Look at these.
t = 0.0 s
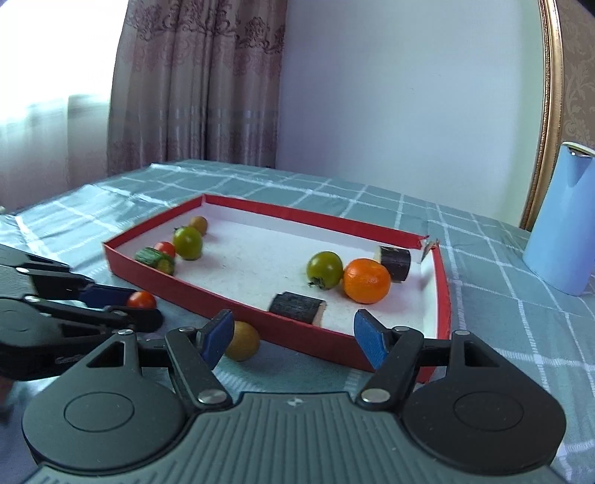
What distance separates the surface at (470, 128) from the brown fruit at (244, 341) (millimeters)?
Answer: 1111 millimetres
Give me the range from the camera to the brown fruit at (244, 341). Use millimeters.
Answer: 174 millimetres
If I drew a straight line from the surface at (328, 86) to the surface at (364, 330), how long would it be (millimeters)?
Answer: 1315 millimetres
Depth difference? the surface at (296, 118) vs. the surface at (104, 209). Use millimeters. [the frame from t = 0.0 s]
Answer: 909 millimetres
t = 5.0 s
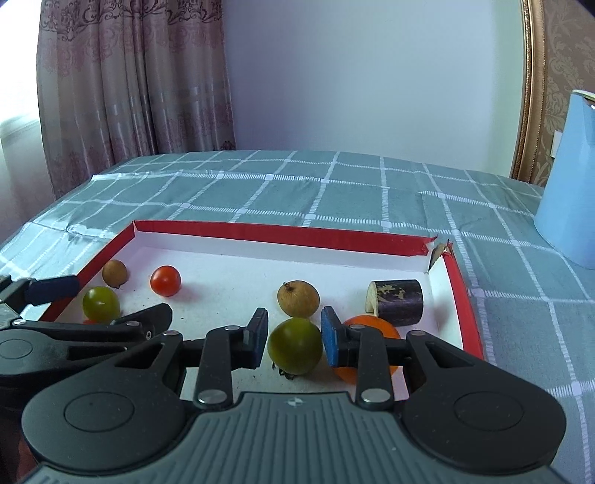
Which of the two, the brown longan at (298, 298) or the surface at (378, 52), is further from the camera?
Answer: the surface at (378, 52)
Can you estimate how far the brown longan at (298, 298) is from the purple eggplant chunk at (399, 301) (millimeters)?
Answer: 70 millimetres
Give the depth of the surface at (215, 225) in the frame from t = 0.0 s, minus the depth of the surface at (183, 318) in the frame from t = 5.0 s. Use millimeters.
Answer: 165 millimetres
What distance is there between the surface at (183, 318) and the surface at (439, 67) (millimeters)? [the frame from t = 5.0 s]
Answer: 1033 millimetres
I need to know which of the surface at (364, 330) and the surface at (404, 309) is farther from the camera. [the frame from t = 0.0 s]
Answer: the surface at (404, 309)
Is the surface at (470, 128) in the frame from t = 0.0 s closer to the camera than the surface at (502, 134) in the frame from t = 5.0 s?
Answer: no
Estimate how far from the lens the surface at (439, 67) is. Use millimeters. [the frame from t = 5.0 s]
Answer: 713 millimetres
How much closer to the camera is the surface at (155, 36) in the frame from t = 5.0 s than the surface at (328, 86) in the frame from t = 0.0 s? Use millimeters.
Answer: 439 millimetres
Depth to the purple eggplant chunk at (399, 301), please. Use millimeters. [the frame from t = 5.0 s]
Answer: 174 millimetres
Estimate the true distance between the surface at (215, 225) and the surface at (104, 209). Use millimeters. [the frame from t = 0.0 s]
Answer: 232 millimetres
